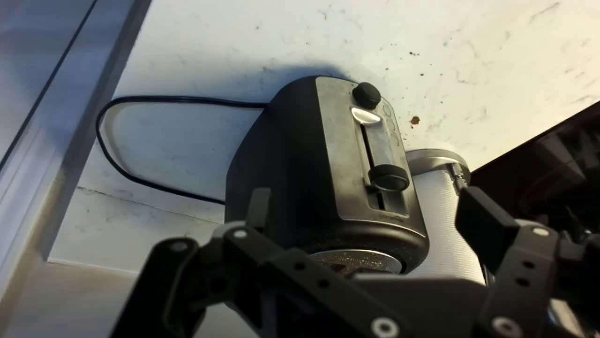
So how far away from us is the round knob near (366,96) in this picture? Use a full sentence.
From the look of it, the round knob near (366,96) is 0.334 m from the camera.

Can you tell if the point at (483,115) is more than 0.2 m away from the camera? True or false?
true

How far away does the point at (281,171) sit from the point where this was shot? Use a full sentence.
In this image, the depth of the point at (281,171) is roughly 0.306 m.

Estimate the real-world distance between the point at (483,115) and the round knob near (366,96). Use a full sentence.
The direct distance between the point at (483,115) and the round knob near (366,96) works out to 0.196 m.

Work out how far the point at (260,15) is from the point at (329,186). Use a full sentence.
Going straight from the point at (260,15) to the point at (329,186) covers 0.169 m.

